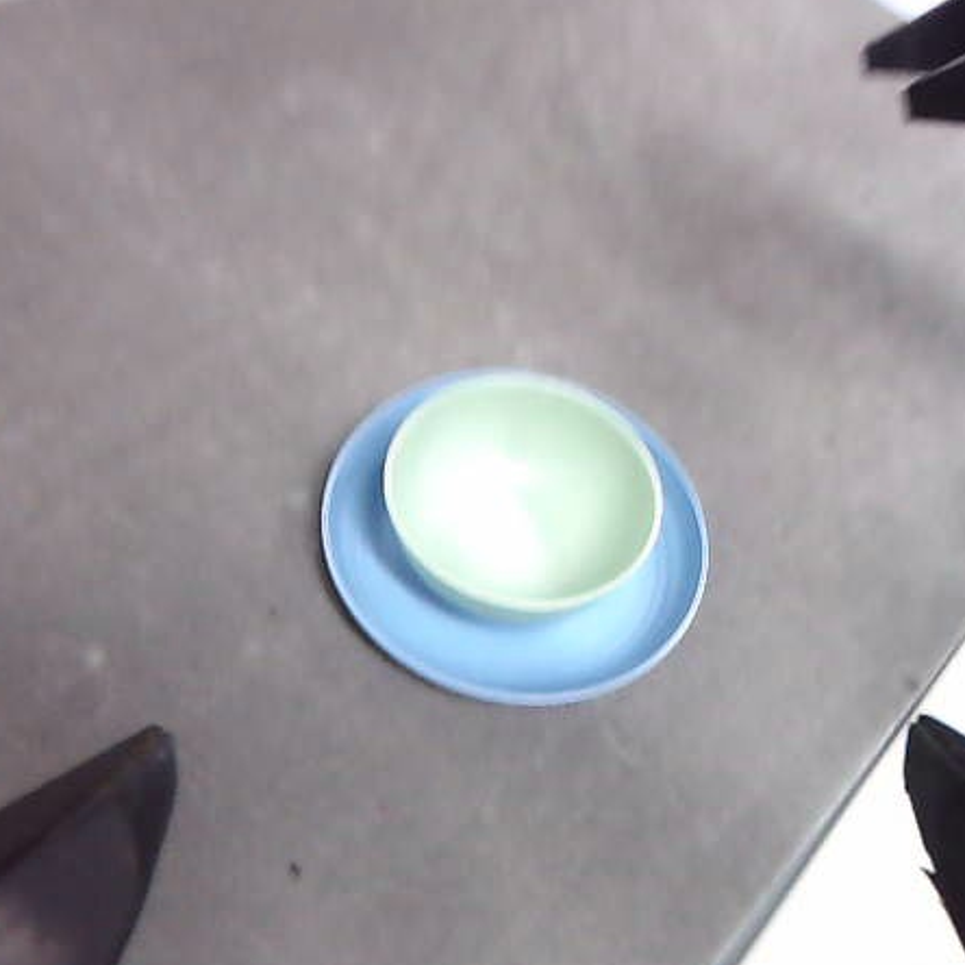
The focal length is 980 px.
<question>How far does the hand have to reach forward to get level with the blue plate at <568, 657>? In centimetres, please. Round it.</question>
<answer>About 32cm.</answer>
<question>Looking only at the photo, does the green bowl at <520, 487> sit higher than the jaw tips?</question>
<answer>Yes.</answer>
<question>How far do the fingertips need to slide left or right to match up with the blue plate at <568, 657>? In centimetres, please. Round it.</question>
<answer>Maybe 1cm right.</answer>
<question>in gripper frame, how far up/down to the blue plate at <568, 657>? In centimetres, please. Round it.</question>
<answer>You'd move 17cm down.</answer>
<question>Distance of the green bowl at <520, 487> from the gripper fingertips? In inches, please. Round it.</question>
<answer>Close to 16in.</answer>
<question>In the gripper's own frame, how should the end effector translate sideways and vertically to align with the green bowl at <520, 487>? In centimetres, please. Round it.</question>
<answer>Go 1cm left and 10cm down.</answer>
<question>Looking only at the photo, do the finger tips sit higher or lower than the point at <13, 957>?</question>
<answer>In the photo, the finger tips appear higher than the point at <13, 957>.</answer>
